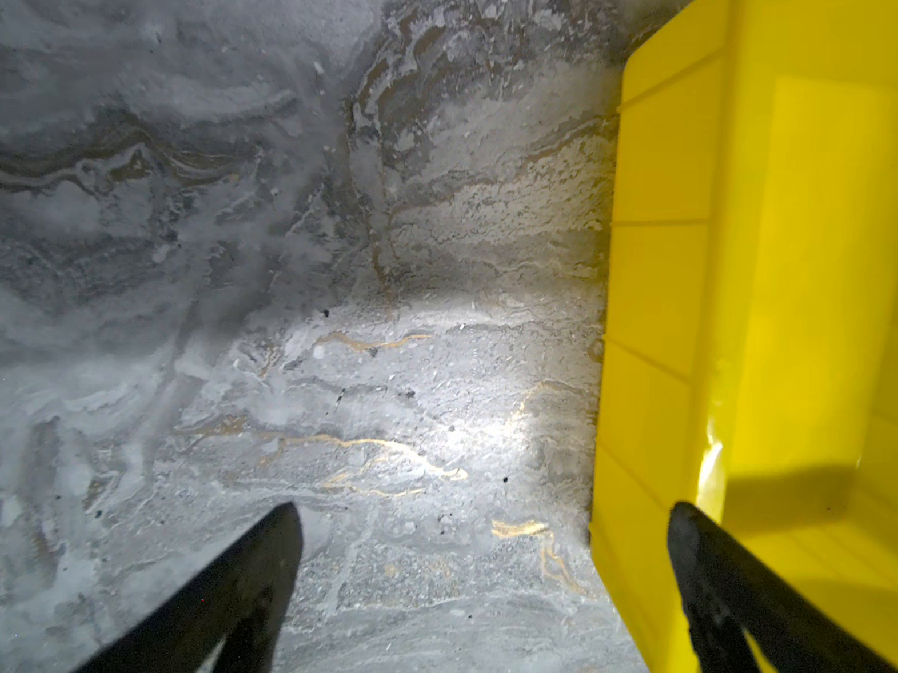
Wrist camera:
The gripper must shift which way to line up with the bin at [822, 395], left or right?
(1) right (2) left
1
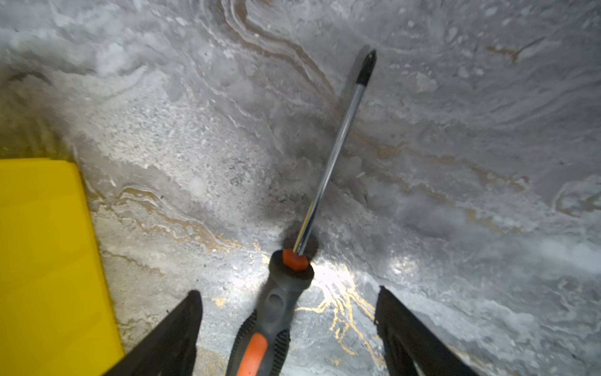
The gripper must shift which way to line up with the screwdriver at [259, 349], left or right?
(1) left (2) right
1
